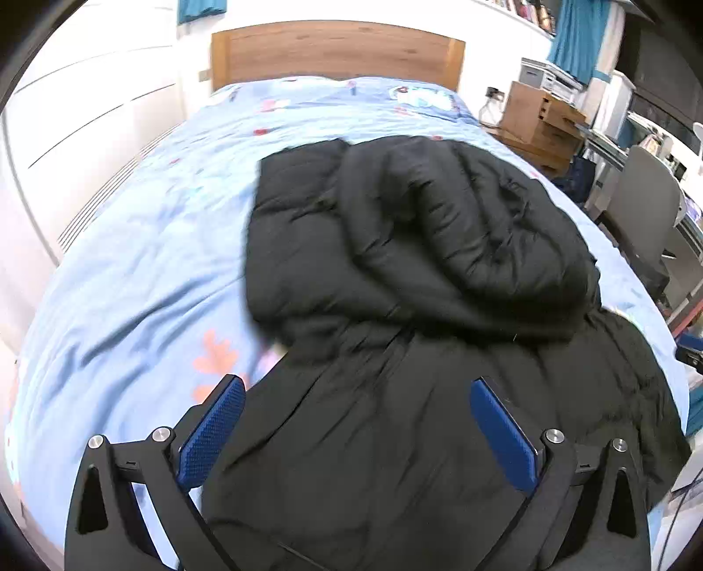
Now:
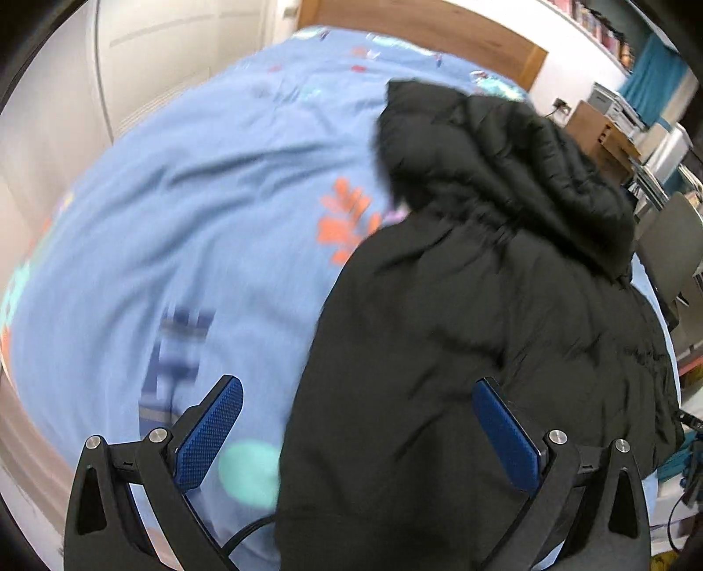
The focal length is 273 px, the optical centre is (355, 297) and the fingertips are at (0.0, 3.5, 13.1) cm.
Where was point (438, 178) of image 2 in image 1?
[293, 316]
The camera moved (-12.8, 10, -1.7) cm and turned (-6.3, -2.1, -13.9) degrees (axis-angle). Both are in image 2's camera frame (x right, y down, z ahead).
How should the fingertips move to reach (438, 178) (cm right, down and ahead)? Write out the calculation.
In image 1: (293, 316)
Lens distortion: significant, but it mostly cancels in the depth
Corrected for the turn = (293, 316) rotated by (6.3, 2.1, 13.9) degrees = (304, 272)
Shift in x = 304 - 438 = -134 px
Pixels from centre = 304 - 355 = -51 px
Depth = (focal length * move right - pixels from centre * move ahead) / shift = (273 * (-12.8) - (-51) * (-1.7)) / (-134) = (-3494.4 - 86.7) / (-134) = -3581.1 / (-134) = 26.7 cm
Right of the camera: about 9.1 cm
Down from the camera: about -13.0 cm
From the fingertips = (right, down, depth) - fingertips = (9.1, -13.0, 26.7) - (0.0, 3.5, 13.1) = (9.1, -16.5, 13.6) cm
Between the fingers? no
